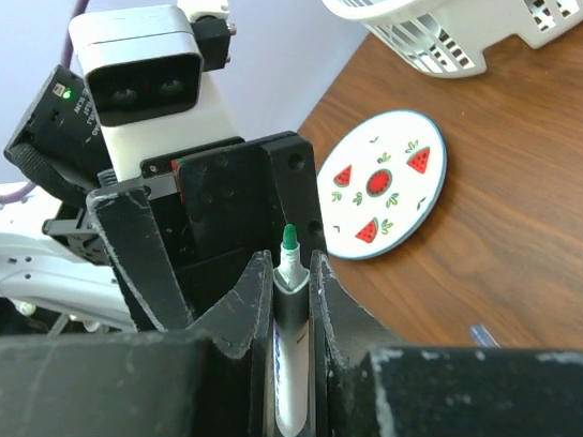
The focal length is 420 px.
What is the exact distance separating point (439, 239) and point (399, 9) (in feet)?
0.764

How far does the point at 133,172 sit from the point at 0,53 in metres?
0.535

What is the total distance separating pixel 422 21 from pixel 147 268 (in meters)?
0.397

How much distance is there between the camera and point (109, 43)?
5.61 inches

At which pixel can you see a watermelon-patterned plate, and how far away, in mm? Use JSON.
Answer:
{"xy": [385, 183], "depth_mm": 523}

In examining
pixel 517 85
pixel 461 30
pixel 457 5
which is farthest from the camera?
pixel 517 85

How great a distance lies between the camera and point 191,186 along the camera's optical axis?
18.2 cm

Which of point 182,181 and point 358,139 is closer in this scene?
point 182,181

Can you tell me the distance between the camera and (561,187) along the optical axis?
1.213ft

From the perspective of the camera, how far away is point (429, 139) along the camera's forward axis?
0.491 meters

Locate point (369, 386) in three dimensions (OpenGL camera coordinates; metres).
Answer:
(0.006, -0.013, -0.033)

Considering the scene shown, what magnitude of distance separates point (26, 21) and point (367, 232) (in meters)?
0.528

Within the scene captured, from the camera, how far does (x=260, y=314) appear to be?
3.57 inches

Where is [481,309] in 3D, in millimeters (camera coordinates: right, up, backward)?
(172, -82, -379)

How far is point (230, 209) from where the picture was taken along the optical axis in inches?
7.62

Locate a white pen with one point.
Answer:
(290,360)

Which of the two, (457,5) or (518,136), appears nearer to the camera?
(457,5)

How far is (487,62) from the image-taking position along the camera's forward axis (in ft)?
1.609

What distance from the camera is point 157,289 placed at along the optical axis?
17.0 cm
